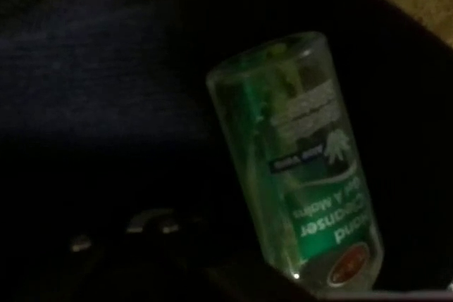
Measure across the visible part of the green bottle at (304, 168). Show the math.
Real size ≈ 3.6 cm
Endpoints: (241, 187), (357, 154)
Size in pixels = √((357 - 241)² + (187 - 154)²) = 121 px
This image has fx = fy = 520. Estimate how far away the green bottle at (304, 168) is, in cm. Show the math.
Distance = focal length · real size / size in pixels = 520 · 3.6 / 121 = 15.5 cm
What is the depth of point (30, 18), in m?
0.14
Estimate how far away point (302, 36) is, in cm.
14.8
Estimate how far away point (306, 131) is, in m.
0.15
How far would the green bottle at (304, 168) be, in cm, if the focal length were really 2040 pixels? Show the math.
Distance = focal length · real size / size in pixels = 2040 · 3.6 / 121 = 60.7 cm
